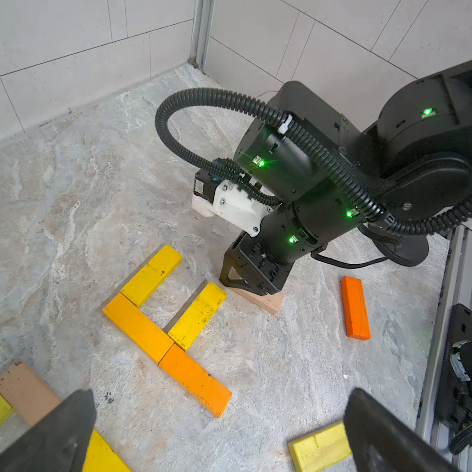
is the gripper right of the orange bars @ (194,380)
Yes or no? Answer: Yes
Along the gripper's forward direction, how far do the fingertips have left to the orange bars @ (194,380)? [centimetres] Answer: Looks like 14.1cm.
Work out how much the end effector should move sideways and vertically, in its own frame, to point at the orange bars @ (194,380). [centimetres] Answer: Move the gripper 2.8cm left and 17.5cm down.
